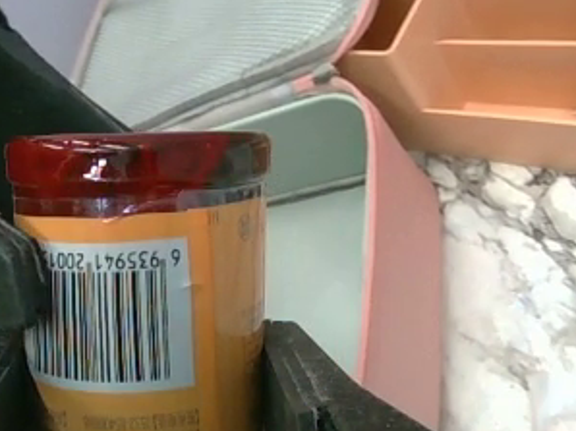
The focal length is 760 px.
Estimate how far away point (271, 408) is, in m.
0.127
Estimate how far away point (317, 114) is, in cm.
40.0
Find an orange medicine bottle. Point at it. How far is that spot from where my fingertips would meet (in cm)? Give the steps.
Where the fingertips would meet: pixel (152, 332), depth ≈ 14.9 cm
Orange medicine bottle: pixel (147, 221), depth ≈ 11.0 cm
Forward = object depth - fingertip depth = 11.0 - 14.9 = -3.9 cm
Right of the fingertips ≈ 0.1 cm
Down from the fingertips ≈ -2.1 cm
Distance = sqrt(forward^2 + right^2 + down^2) = sqrt((-3.9)^2 + 0.1^2 + (-2.1)^2) = 4.4 cm
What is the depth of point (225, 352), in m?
0.118
